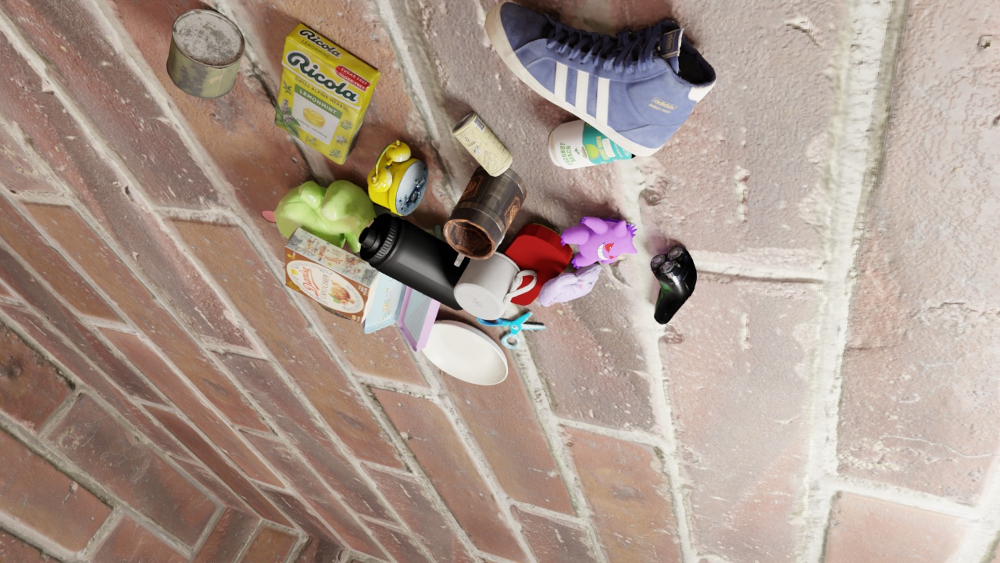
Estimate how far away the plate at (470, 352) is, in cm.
133.9
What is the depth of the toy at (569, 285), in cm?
102.8
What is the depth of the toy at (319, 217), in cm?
113.3
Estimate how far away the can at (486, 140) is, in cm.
92.0
